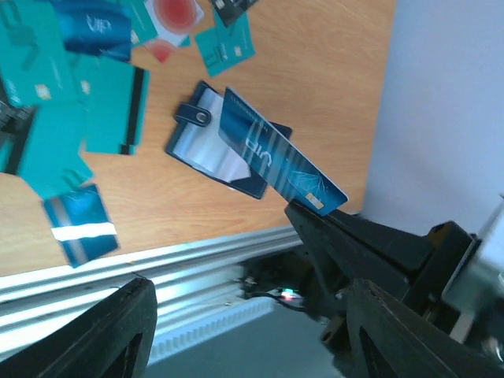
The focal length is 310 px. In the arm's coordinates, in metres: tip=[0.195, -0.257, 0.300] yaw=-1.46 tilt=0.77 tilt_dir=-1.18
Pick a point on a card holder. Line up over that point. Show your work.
Card holder: at (190, 113)
Going straight down, the gripper lands at: (55, 163)
Gap right in the image ≈ 0.141 m
Gap up in the image ≈ 0.048 m
Image right, in the arm's axes = (cos(yaw), sin(yaw)) = (cos(-1.46), sin(-1.46)) = (0.111, -0.994)
Image up, in the arm's axes = (-sin(yaw), cos(yaw)) = (0.994, 0.111)
Move = gap right · image right + gap up · image up = 0.141 · (0.111, -0.994) + 0.048 · (0.994, 0.111) = (0.063, -0.135) m
Target = tip + move = (0.195, -0.257) + (0.063, -0.135) = (0.258, -0.392) m
Distance to move = √(0.063² + (-0.135)²) = 0.149 m
Already lined up (within 0.02 m)? 0.149 ≥ 0.02, so no
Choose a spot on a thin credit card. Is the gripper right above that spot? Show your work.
Thin credit card: at (246, 130)
Going straight down, the gripper lands at: (55, 163)
Gap right in the image ≈ 0.062 m
Gap up in the image ≈ 0.043 m
Image right, in the arm's axes = (cos(yaw), sin(yaw)) = (cos(-1.46), sin(-1.46)) = (0.111, -0.994)
Image up, in the arm's axes = (-sin(yaw), cos(yaw)) = (0.994, 0.111)
Move = gap right · image right + gap up · image up = 0.062 · (0.111, -0.994) + 0.043 · (0.994, 0.111) = (0.050, -0.057) m
Target = tip + move = (0.195, -0.257) + (0.050, -0.057) = (0.245, -0.314) m
Distance to move = √(0.050² + (-0.057)²) = 0.076 m
Lined up (within 0.02 m)? 0.076 ≥ 0.02, so no
